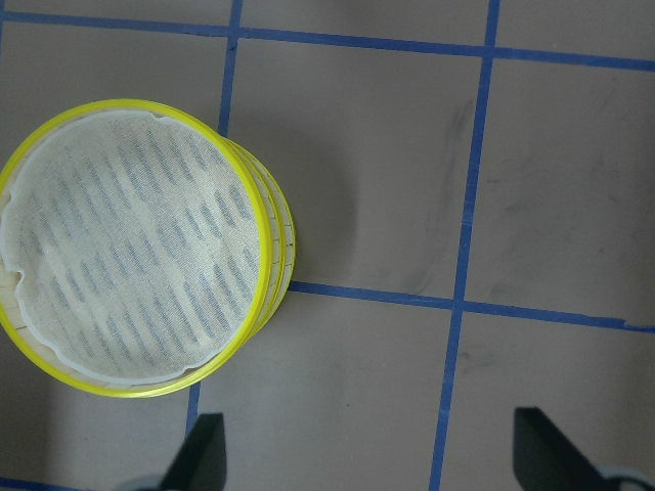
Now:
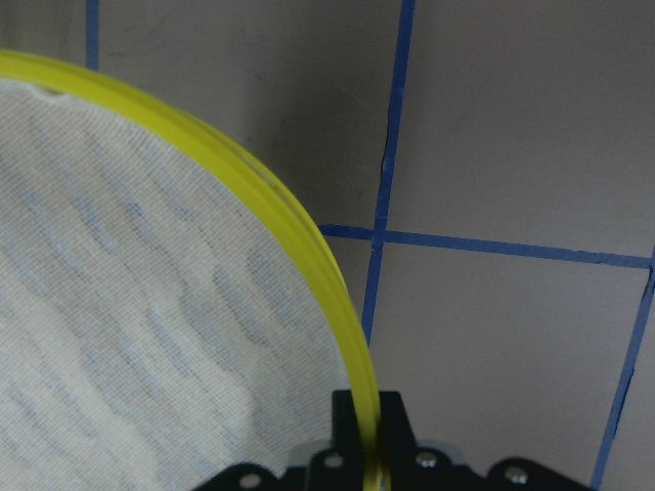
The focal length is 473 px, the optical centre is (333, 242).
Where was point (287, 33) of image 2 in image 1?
[639, 164]
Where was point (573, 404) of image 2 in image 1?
out of view
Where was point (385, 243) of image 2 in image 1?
out of view
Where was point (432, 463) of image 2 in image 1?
on the gripper
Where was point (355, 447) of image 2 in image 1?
on the gripper
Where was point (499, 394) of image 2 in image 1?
out of view
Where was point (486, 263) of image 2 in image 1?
out of view
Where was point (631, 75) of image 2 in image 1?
out of view
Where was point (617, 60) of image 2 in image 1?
out of view
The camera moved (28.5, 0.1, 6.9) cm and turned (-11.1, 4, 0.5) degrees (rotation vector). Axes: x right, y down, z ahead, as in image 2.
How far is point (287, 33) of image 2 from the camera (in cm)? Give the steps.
In image 1: (639, 164)
Lens distortion: small
With the camera's turn undone = (639, 164) rotated by (11.1, -4, -0.5) degrees = (607, 68)
Shift in x = 607 − 287 = 320 px
Pixels from centre = 607 − 333 = 274 px
Depth = (focal length × move right − pixels from centre × move ahead) / shift = (473 × 28.5 − 274 × 6.9) / 320 = (13480.5 − 1890.6) / 320 = 11589.9 / 320 = 36.2 cm
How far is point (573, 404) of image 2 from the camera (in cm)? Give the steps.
In image 1: out of view, so can't triangulate
Estimated depth ≈ 42.8 cm
